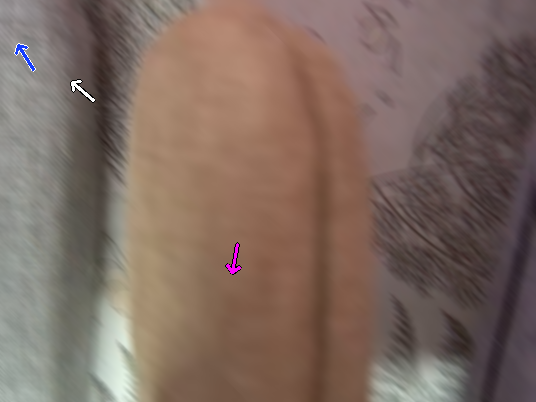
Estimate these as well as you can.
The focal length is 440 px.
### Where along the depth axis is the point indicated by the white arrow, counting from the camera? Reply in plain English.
The camera sees the point indicated by the white arrow at a depth of 10.6 cm.

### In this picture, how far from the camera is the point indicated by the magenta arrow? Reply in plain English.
In this image, the depth of the point indicated by the magenta arrow is roughly 8.1 cm.

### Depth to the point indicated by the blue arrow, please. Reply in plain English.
Relative to the camera, the point indicated by the blue arrow sits at a depth of 10.1 cm.

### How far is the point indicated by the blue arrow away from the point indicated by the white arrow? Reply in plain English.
From the point indicated by the blue arrow to the point indicated by the white arrow it is 1.3 cm.

